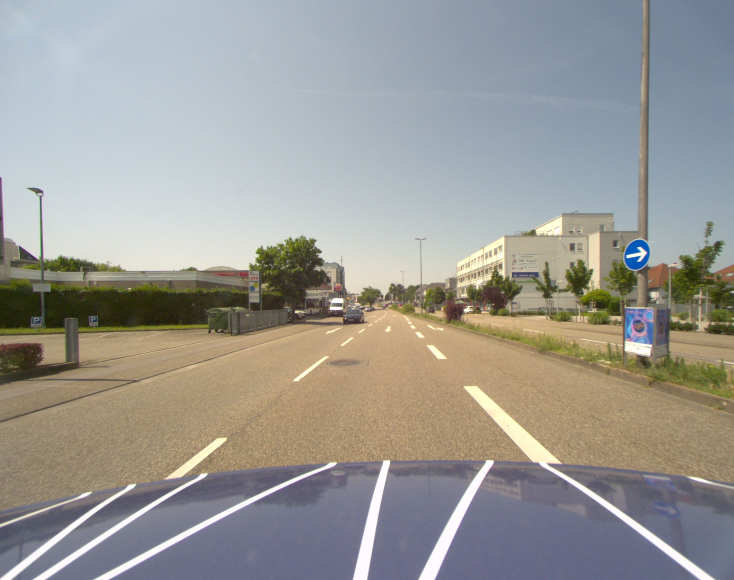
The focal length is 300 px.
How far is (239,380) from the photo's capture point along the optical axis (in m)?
7.32

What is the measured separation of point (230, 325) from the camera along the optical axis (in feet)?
58.3

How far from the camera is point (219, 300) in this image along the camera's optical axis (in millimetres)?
25516

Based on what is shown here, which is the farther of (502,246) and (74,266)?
(74,266)

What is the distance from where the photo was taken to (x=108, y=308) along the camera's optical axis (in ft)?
72.1

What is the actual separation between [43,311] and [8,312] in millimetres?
1571

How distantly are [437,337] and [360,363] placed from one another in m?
7.29

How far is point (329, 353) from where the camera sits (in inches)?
439

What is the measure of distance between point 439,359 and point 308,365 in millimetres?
3925

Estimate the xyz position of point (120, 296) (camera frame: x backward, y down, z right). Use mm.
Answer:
(-22276, 494, -16857)

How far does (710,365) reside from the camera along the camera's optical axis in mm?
7809

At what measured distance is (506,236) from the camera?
54585mm

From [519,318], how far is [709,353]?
25872mm

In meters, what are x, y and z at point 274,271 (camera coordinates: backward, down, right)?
(-27.55, -1.50, -7.96)

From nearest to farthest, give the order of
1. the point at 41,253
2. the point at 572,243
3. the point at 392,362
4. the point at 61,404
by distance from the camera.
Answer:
1. the point at 61,404
2. the point at 392,362
3. the point at 41,253
4. the point at 572,243

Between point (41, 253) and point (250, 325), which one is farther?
point (41, 253)

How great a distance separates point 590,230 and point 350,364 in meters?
62.6

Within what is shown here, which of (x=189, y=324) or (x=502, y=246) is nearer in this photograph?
(x=189, y=324)

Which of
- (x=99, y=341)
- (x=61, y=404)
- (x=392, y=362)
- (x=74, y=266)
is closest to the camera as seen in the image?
(x=61, y=404)

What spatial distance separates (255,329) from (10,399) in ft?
44.5

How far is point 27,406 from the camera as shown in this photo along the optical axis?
223 inches

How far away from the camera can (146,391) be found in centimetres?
667

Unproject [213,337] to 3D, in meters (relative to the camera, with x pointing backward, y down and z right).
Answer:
(-17.03, 2.61, -8.22)
